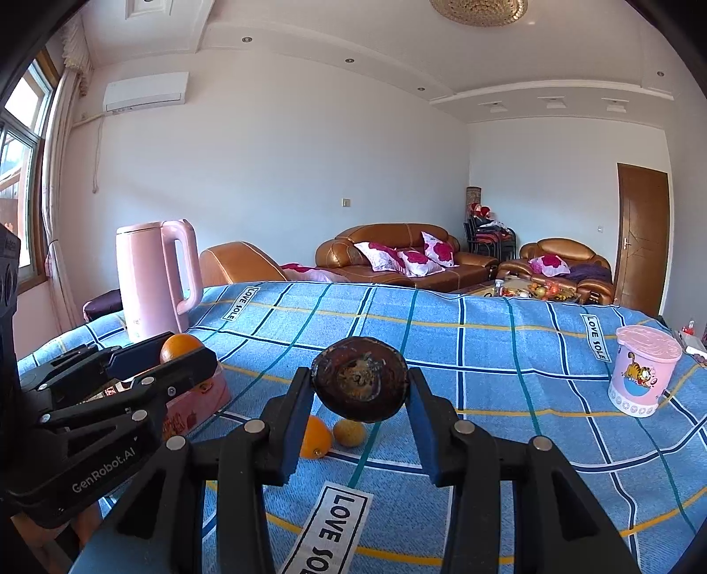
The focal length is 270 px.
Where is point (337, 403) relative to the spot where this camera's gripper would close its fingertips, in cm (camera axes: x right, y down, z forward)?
(-0.9, 0.4, -2.4)

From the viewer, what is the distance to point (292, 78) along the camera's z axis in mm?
2010

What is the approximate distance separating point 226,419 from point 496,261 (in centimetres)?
353.4

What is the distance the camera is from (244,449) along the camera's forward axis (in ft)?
0.211

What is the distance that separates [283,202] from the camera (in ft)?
7.773

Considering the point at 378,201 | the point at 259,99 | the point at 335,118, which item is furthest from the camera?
the point at 378,201

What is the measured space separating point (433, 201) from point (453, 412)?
3.915m

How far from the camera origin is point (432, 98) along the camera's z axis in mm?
3018

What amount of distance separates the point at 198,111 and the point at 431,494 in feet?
9.049

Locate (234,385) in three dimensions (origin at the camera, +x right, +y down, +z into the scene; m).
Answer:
(-0.146, 0.097, 0.289)

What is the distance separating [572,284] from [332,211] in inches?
104.86

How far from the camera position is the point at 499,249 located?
10.881ft

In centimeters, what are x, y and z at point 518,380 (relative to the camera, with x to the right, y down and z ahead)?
(19.2, 9.1, 27.2)

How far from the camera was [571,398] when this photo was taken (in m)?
0.224

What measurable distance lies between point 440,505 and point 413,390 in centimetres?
12.0

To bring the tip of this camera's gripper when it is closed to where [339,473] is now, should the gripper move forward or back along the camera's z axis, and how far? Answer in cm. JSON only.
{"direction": "forward", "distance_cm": 5.0}

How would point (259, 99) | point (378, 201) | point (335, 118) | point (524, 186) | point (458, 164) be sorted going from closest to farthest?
point (259, 99)
point (335, 118)
point (378, 201)
point (524, 186)
point (458, 164)

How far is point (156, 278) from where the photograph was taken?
1.236 feet

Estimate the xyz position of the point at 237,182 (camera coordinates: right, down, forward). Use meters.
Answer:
(-1.056, -1.082, 2.069)

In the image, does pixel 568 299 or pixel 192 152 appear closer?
pixel 568 299

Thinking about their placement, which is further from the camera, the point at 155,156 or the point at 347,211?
the point at 347,211

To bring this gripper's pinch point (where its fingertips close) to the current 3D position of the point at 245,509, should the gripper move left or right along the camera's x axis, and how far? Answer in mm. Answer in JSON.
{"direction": "left", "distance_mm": 26}

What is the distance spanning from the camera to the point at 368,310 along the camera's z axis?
42.0cm

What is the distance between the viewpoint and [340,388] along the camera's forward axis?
106 mm

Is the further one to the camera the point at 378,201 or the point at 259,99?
the point at 378,201

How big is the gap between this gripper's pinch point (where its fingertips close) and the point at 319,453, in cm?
10.0

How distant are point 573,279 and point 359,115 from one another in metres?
3.087
